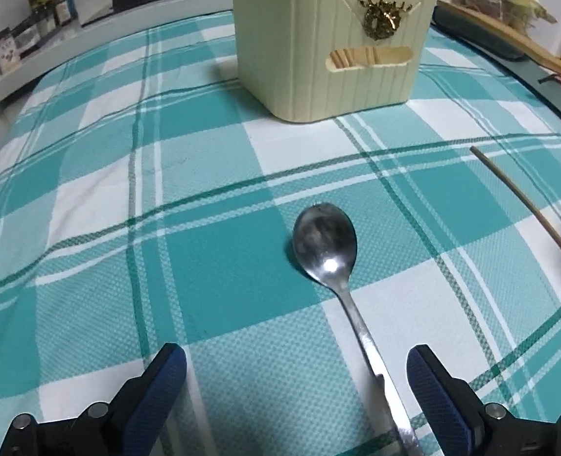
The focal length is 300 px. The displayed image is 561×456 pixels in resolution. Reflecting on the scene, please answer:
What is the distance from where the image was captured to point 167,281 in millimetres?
163

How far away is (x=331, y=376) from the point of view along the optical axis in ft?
0.432

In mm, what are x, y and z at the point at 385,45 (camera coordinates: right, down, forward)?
(87, -160, 215)

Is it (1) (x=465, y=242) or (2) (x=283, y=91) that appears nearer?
(1) (x=465, y=242)

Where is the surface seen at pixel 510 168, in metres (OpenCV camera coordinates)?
(0.224, -0.067, 0.231)

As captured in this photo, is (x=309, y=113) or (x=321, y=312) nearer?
(x=321, y=312)

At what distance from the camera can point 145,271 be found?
168mm

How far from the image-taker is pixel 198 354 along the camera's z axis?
0.456 ft

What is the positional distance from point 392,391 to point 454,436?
6.8cm

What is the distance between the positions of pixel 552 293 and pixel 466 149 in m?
0.153

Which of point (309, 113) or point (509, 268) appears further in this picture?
point (309, 113)

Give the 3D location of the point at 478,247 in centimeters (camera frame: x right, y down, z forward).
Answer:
(13.5, 0.9, 17.5)

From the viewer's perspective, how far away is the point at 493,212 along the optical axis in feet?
0.639

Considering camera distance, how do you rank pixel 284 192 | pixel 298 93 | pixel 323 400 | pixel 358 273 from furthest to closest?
1. pixel 298 93
2. pixel 284 192
3. pixel 358 273
4. pixel 323 400

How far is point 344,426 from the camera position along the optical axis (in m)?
0.116

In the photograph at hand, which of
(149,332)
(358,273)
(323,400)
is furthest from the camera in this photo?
(358,273)

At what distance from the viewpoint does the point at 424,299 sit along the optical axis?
0.506 feet

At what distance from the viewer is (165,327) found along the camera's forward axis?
0.483ft

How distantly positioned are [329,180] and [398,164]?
0.061m

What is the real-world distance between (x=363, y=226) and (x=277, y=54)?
0.148m

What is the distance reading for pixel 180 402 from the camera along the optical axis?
12.3 centimetres

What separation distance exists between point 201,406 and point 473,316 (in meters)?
0.158

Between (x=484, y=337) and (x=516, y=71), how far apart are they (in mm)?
556
